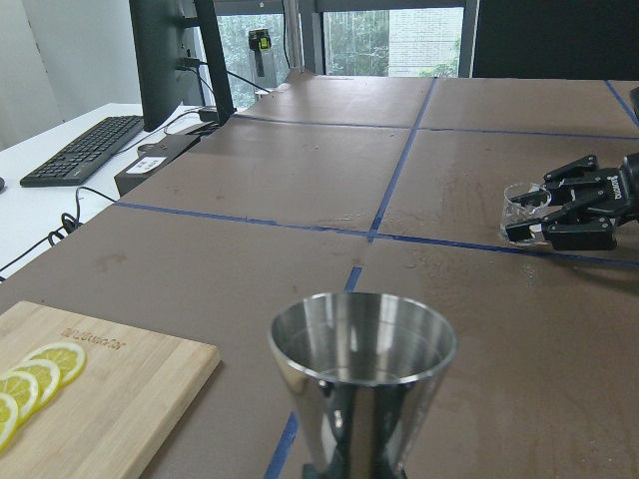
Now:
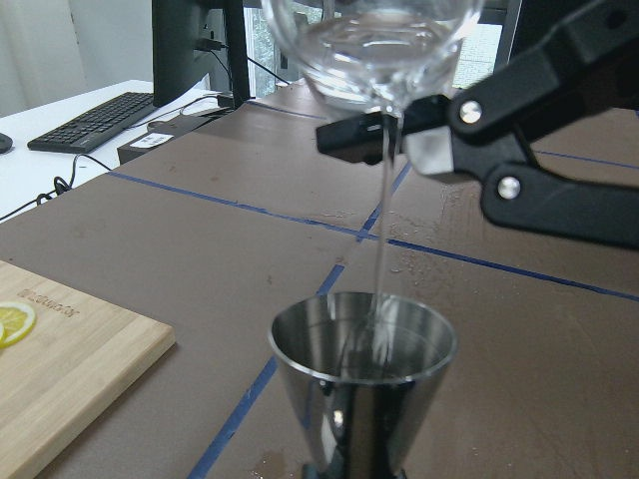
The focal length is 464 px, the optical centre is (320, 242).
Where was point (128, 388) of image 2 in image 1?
[187, 409]
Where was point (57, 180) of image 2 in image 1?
[64, 216]
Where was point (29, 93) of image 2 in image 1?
[3, 128]
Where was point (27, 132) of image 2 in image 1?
[16, 170]
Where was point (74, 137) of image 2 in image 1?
[65, 169]
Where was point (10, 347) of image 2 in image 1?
[69, 386]
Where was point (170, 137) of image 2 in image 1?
[163, 159]
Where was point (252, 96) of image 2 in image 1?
[234, 108]
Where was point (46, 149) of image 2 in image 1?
[39, 184]
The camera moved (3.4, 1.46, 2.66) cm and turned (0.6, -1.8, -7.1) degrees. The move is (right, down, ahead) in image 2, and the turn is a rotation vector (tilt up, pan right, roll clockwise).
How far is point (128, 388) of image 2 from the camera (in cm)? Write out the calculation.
In image 1: (187, 409)
Lens distortion: small
Corrected for the turn = (187, 409) rotated by (-0.6, 1.8, 7.1) degrees = (182, 396)
Disparity in x = 182 − 128 = 54 px
Pixels from centre = 182 − 320 = -138 px
Depth = (focal length × move right − pixels from centre × move ahead) ÷ disparity = (464 × 3.4 − (-138) × 2.66) ÷ 54 = (1577.6 − (-367.08)) ÷ 54 = 1944.68 ÷ 54 = 36.0 cm
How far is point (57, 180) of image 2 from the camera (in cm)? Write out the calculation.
In image 1: (64, 216)
Lens distortion: small
Corrected for the turn = (64, 216) rotated by (-0.6, 1.8, 7.1) degrees = (88, 191)
Disparity in x = 88 − 57 = 31 px
Pixels from centre = 88 − 320 = -232 px
Depth = (focal length × move right − pixels from centre × move ahead) ÷ disparity = (464 × 3.4 − (-232) × 2.66) ÷ 31 = (1577.6 − (-617.12)) ÷ 31 = 2194.72 ÷ 31 = 70.8 cm
